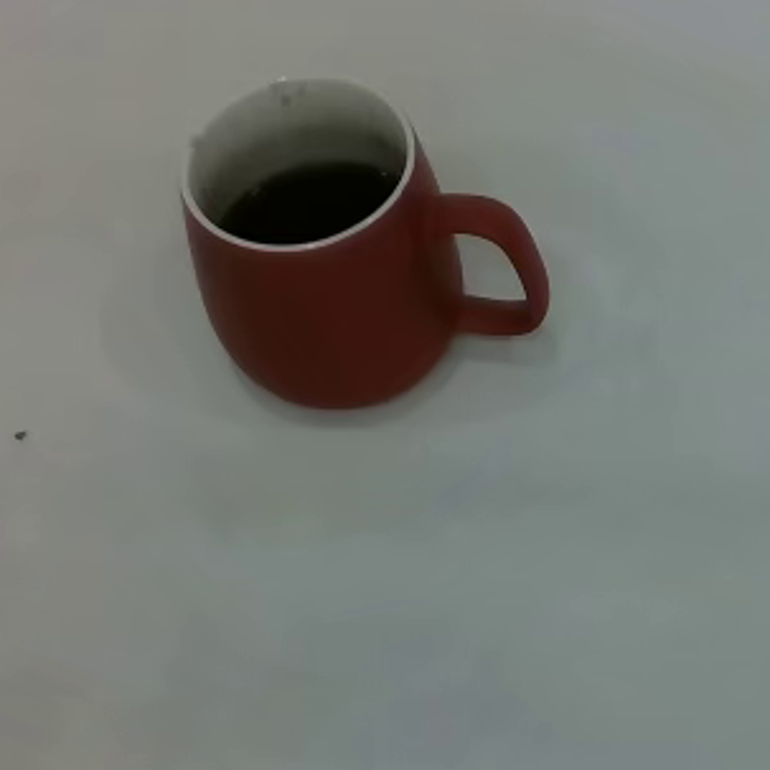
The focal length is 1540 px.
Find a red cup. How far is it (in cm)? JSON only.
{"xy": [334, 321], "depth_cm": 53.1}
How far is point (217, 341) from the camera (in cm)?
59.6
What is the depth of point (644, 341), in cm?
59.4
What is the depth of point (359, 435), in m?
0.57
